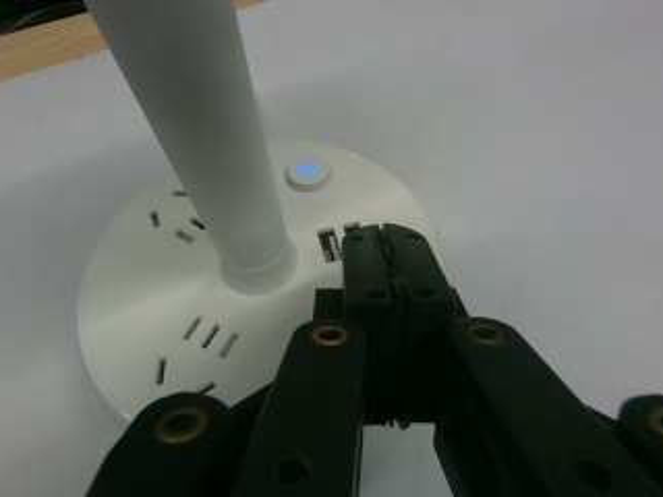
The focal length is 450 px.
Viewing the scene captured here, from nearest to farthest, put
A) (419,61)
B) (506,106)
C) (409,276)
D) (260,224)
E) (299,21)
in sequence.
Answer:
(409,276), (260,224), (506,106), (419,61), (299,21)

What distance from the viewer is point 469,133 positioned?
21.4cm

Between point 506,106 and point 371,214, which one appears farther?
point 506,106

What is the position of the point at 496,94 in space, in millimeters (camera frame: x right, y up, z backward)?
(85, 79, -229)

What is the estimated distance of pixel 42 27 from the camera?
325mm

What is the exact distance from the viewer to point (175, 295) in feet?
0.45

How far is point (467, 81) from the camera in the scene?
0.24 m

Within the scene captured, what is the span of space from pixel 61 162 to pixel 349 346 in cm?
20.9

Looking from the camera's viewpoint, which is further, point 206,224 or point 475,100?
point 475,100

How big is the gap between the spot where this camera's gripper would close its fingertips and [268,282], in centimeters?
3.7

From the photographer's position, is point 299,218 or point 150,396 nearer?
point 150,396

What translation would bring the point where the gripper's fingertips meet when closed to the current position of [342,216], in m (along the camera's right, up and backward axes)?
(-0.007, 0.018, -0.038)

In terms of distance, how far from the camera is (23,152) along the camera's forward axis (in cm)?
22.5

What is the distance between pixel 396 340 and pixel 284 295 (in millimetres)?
63

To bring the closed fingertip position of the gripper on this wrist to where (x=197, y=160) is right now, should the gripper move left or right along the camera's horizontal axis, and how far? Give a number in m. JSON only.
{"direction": "left", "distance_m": 0.038}

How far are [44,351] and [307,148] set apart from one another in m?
0.12

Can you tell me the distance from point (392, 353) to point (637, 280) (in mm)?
135

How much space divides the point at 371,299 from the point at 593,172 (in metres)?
0.17

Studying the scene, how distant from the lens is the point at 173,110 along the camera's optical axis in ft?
0.27

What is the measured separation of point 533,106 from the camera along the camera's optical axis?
222 mm

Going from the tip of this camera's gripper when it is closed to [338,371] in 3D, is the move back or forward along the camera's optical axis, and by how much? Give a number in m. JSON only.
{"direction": "back", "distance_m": 0.050}

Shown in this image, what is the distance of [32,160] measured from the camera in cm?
22.1

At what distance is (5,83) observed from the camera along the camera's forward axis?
25.9 cm

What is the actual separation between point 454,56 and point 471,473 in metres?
0.23

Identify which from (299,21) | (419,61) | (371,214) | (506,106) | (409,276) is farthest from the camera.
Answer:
(299,21)

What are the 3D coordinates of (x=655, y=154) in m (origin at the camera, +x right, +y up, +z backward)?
(0.147, 0.043, -0.200)

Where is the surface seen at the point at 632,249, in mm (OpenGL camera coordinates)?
(118, 0, -173)
